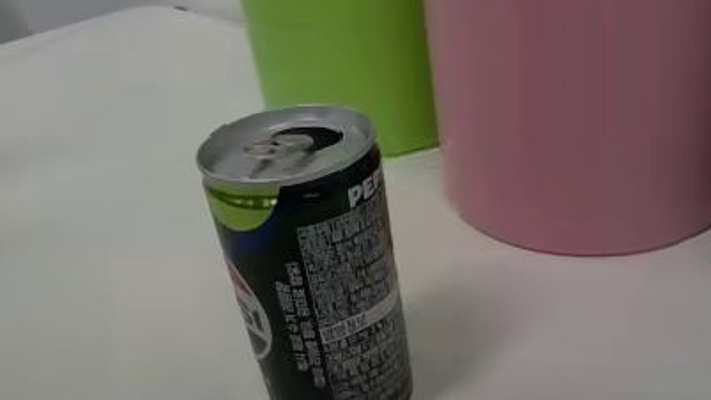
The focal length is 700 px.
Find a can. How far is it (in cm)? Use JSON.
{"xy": [301, 223], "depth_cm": 18.6}
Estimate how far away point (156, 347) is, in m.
0.294
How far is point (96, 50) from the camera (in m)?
0.708
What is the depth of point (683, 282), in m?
0.294
